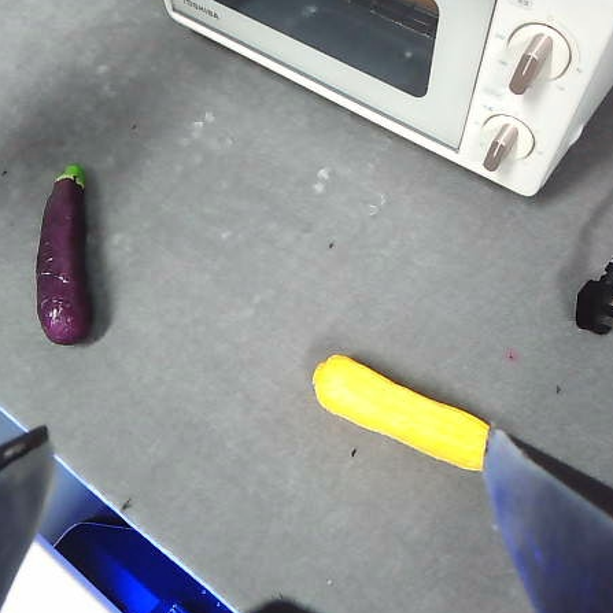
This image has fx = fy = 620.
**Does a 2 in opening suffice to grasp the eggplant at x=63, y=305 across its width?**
Yep.

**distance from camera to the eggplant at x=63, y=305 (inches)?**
17.9

